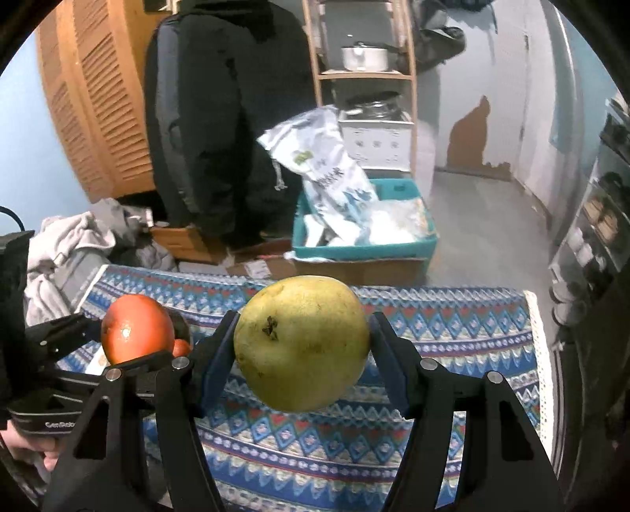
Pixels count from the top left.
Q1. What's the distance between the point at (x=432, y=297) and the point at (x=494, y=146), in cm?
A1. 153 cm

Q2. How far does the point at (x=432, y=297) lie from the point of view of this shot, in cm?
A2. It's 38 cm away.

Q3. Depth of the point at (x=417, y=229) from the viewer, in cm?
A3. About 53 cm.

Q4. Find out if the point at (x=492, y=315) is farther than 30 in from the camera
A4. no

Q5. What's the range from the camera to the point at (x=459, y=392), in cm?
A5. Somewhere near 6 cm.

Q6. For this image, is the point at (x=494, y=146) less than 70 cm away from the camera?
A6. no

